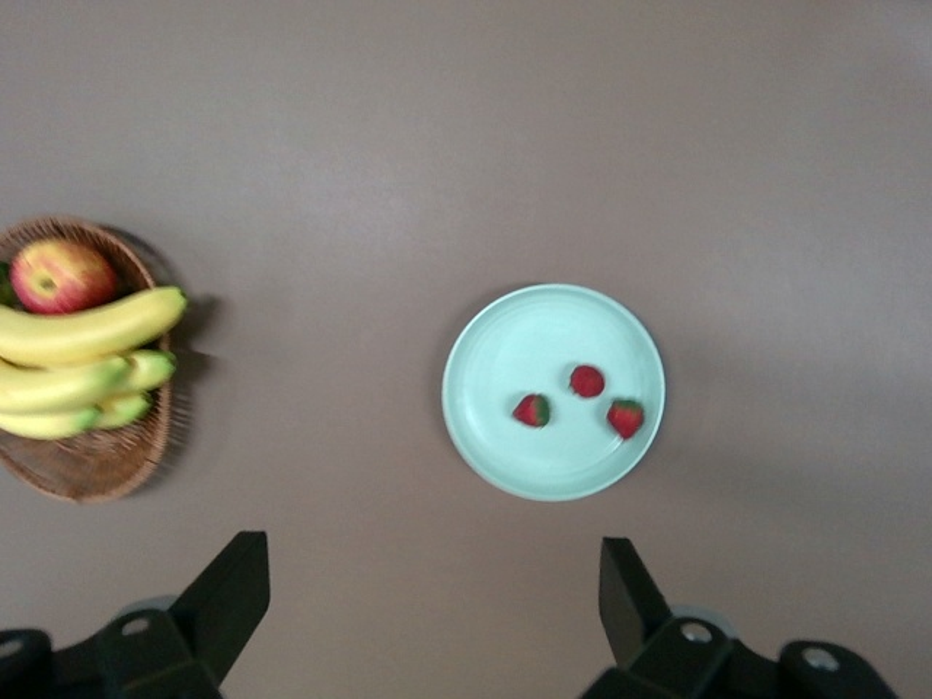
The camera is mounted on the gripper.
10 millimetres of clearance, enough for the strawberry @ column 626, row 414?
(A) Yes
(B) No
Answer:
(B) No
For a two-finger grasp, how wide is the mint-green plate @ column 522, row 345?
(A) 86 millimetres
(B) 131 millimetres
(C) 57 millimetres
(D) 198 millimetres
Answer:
(D) 198 millimetres
